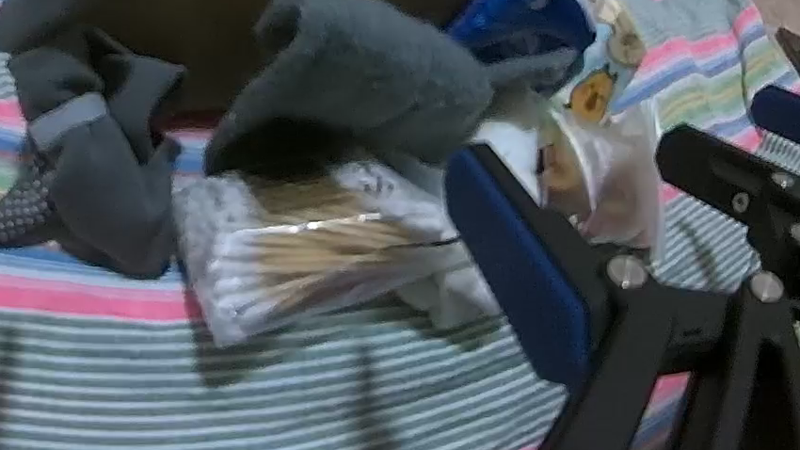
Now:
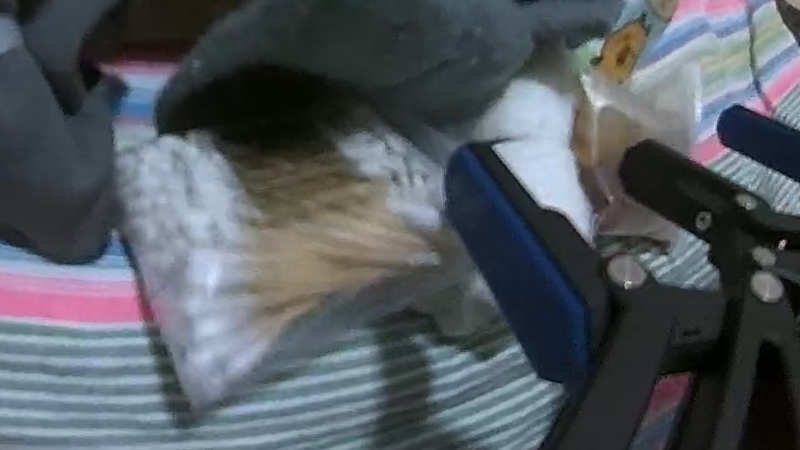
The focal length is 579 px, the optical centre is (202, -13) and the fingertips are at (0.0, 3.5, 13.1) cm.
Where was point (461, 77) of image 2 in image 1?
[433, 118]
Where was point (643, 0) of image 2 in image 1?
[604, 52]
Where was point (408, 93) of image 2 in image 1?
[390, 133]
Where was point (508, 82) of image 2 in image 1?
[478, 121]
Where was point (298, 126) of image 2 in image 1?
[306, 163]
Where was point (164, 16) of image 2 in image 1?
[208, 89]
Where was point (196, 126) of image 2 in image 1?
[231, 168]
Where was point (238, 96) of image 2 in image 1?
[262, 142]
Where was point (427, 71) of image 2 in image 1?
[402, 113]
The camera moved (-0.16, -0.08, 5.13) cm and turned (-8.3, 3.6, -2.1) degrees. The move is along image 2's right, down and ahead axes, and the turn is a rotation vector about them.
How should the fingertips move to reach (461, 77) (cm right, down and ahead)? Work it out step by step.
Match in image 1: (433, 118)
Lens distortion: significant, but it mostly cancels in the depth
With the camera's turn undone = (433, 118) rotated by (8.3, -3.6, 2.1) degrees = (384, 37)
Parallax in x = 384 − 461 = -77 px
Pixels from centre = 384 − 202 = 182 px
Depth = (focal length × move right − pixels from centre × move ahead) ÷ parallax = (579 × (-0.16) − 182 × 5.13) ÷ (-77) = (-92.64 − 933.66) ÷ (-77) = -1026.3 ÷ (-77) = 13.3 cm
Right of the camera ≈ 6.5 cm
Down from the camera ≈ 2.3 cm
From the fingertips = (right, down, depth) − fingertips = (6.5, 2.3, 13.3) − (0.0, 3.5, 13.1) = (6.5, -1.2, 0.2) cm
Between the fingers? no
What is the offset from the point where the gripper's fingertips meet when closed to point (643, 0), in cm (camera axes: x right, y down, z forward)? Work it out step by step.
Match in image 1: (604, 52)
Lens distortion: too large to triangulate
Estimated depth ≈ 16.7 cm
Right of the camera ≈ 16.2 cm
Down from the camera ≈ 0.5 cm
From the fingertips = (right, down, depth) − fingertips = (16.2, 0.5, 16.7) − (0.0, 3.5, 13.1) = (16.2, -3.0, 3.6) cm
Between the fingers? no
